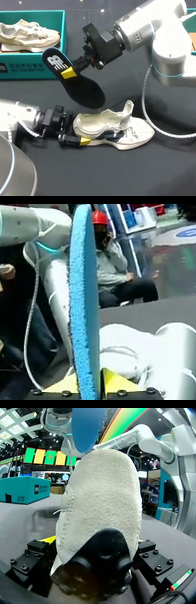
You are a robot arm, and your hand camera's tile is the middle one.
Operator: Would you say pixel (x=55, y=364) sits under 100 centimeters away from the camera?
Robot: yes
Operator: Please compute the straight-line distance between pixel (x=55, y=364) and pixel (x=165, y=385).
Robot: Best guess: 42.6 centimeters.
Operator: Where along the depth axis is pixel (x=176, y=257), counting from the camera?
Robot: Looks like 389.2 centimeters.
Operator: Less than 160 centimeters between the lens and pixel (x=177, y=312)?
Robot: yes
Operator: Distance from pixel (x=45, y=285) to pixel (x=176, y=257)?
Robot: It comes to 386.7 centimeters.
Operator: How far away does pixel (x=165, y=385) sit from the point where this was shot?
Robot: Around 29.4 centimeters.
